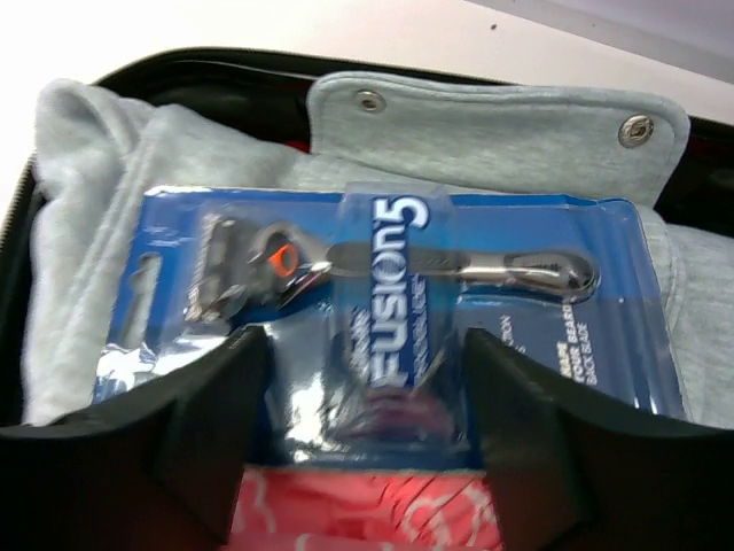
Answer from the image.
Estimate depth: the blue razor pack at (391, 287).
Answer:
0.126 metres
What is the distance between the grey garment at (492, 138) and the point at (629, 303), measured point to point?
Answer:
0.091 metres
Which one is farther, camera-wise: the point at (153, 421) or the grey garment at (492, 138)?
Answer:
the grey garment at (492, 138)
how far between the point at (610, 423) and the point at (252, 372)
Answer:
0.094 metres
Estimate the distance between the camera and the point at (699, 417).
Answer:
0.149 metres
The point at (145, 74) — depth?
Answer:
0.194 metres
